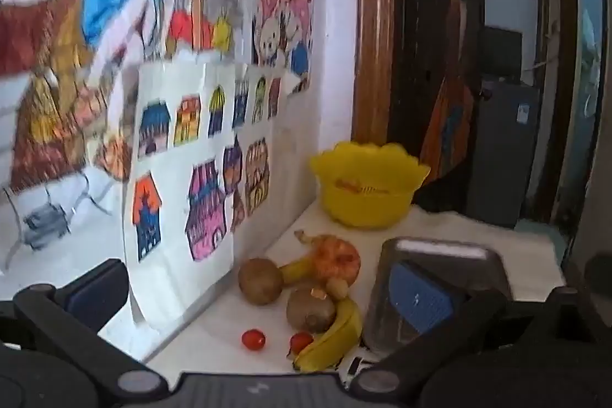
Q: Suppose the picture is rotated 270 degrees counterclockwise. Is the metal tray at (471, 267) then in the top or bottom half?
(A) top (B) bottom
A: B
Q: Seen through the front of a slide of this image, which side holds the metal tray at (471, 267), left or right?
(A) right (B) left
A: A
